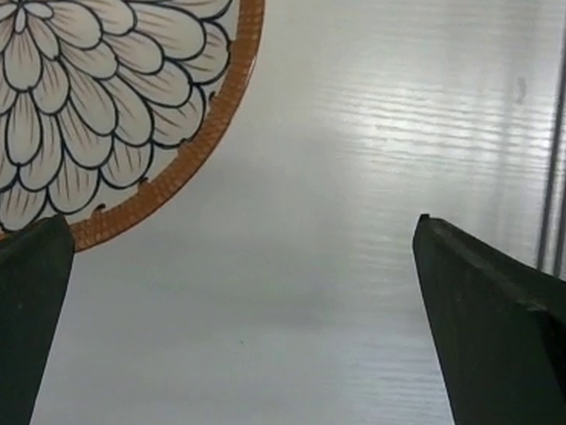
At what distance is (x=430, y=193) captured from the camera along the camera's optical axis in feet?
0.830

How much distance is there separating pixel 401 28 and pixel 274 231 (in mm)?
99

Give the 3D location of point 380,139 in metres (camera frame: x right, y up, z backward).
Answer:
(0.040, 0.031, -0.249)

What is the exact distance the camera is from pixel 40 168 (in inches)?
9.54

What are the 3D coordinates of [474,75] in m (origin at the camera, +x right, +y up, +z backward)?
(0.079, 0.057, -0.244)

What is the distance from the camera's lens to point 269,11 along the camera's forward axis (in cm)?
23.8

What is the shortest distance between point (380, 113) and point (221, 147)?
2.66 inches

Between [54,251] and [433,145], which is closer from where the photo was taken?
[54,251]

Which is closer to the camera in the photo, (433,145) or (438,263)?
(438,263)

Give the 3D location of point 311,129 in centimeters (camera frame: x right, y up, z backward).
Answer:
(1.2, 3.5, -24.8)

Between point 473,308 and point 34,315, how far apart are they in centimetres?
8.7

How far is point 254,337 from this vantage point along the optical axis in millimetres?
264

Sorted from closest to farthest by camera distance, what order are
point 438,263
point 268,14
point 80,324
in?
point 438,263 < point 268,14 < point 80,324

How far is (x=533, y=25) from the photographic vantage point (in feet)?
0.789

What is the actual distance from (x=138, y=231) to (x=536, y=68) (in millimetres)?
179

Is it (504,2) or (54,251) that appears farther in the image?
(504,2)

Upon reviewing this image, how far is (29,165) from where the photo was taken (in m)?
0.242

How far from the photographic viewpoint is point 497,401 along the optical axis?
10.0 cm

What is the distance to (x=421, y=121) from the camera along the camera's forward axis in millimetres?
248

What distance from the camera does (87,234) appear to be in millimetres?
228

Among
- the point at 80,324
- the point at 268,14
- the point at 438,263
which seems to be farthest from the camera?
the point at 80,324

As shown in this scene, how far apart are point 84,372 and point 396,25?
0.657ft

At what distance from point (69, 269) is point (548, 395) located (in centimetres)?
11.1
